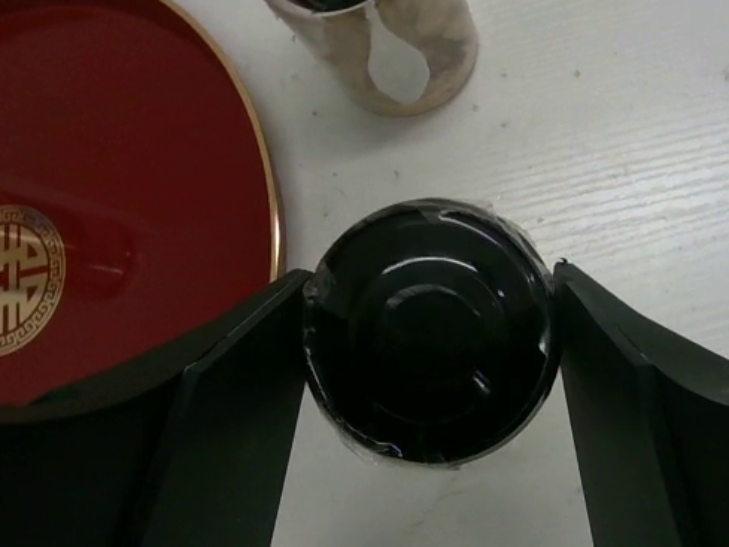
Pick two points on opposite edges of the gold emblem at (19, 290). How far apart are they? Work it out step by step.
True span ≈ 6.6 cm
Edges: (19, 206), (19, 348)
Span in the image = 348 − 206 = 142 px
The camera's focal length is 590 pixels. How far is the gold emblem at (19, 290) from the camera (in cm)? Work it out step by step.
Distance from the camera = focal length × true span ÷ span in the image = 590 × 6.6 ÷ 142 = 27.4 cm
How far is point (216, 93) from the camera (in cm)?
26.5
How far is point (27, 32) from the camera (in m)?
0.300
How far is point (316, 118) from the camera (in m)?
0.264
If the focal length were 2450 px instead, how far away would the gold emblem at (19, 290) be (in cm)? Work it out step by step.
Distance from the camera = focal length × true span ÷ span in the image = 2450 × 6.6 ÷ 142 = 113.9 cm
